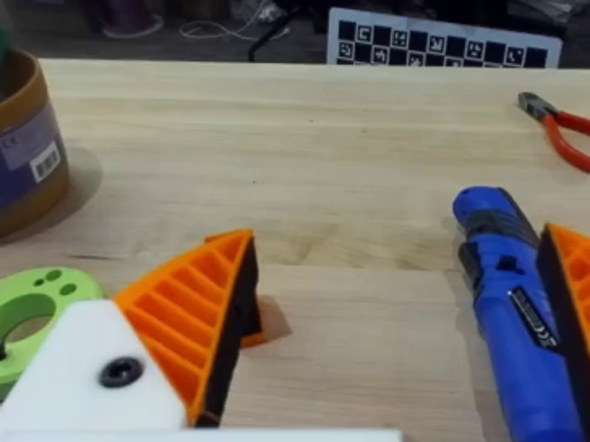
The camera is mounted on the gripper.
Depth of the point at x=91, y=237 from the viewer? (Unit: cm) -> 46.2 centimetres from the camera.
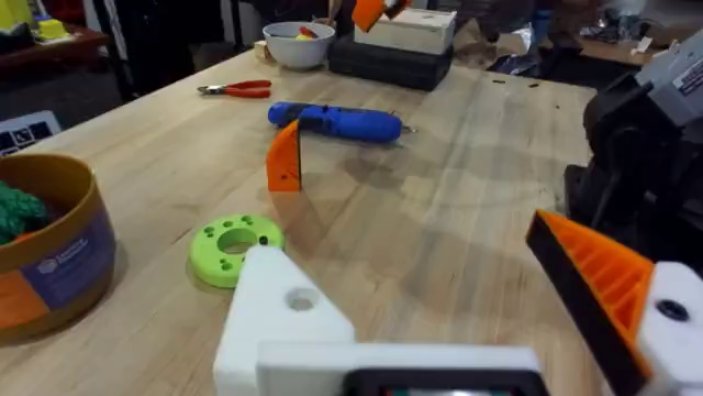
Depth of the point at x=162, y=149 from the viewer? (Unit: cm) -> 56.5 centimetres from the camera.
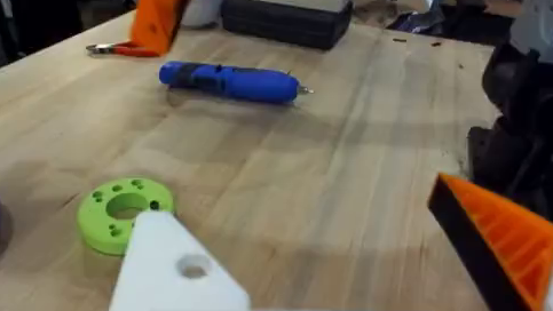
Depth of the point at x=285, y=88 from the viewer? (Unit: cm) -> 58.1 centimetres from the camera.
